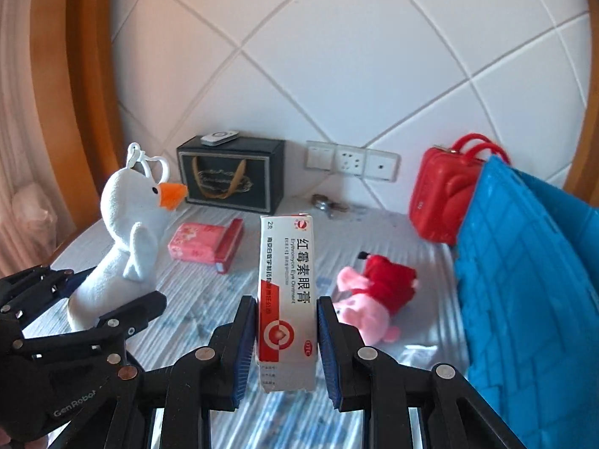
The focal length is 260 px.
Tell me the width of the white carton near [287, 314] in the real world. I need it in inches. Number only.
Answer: 1.0
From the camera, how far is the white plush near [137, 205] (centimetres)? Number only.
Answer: 12.8
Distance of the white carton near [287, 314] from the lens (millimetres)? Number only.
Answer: 109
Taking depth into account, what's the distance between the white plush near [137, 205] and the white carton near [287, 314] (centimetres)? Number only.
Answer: 9.9
